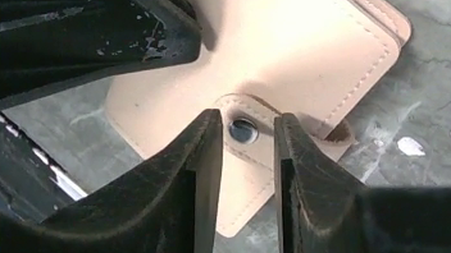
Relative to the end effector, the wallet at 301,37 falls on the right.
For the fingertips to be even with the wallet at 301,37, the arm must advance 1.6 cm.
